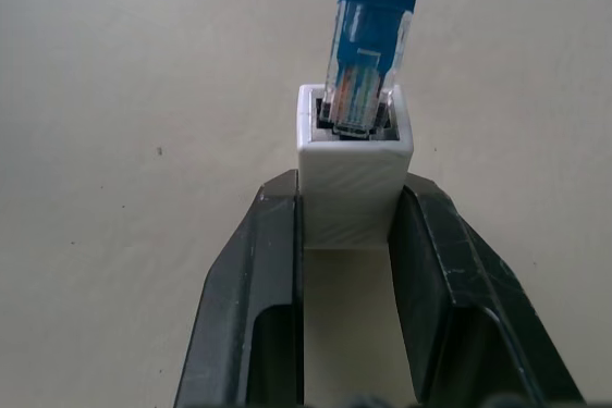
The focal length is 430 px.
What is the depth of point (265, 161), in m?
0.112
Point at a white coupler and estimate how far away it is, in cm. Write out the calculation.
Position in the image: (352, 172)
Opposite edges: (299, 166), (409, 168)
Size in the image = sqrt((409 - 299)^2 + (168 - 166)^2) = 110 px
Real size: about 2.0 cm
Depth = focal length * real size / size in the image = 430 * 2.0 / 110 = 7.8 cm
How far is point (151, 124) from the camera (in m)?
0.115
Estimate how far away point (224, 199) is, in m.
0.107
